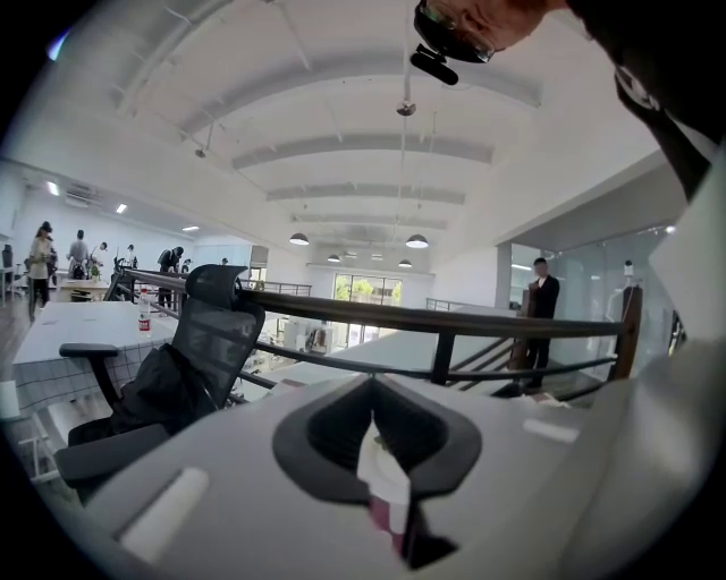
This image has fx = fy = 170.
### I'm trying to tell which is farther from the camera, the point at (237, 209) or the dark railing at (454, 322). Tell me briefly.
The point at (237, 209) lies farther out.

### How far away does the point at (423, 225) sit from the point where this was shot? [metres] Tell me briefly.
About 4.71 metres.

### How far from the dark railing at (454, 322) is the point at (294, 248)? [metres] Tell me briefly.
It's about 5.89 metres.

